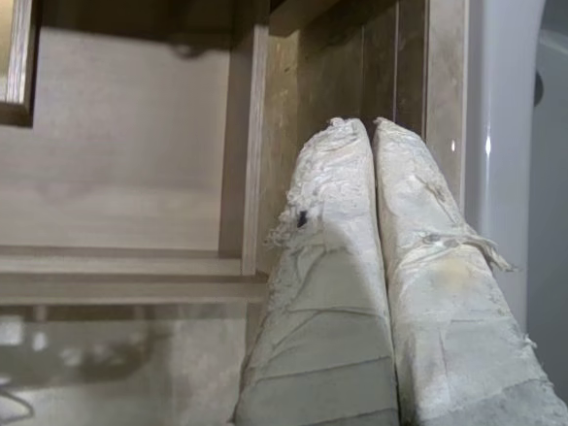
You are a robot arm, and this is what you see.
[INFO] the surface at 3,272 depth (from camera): 67.9 centimetres
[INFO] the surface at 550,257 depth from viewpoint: 116.0 centimetres
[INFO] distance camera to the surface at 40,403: 104.4 centimetres
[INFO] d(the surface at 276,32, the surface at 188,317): 51.4 centimetres
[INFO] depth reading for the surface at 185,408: 112.6 centimetres
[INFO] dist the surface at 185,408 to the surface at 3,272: 54.1 centimetres
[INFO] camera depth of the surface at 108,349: 108.0 centimetres
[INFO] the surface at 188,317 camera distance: 111.9 centimetres
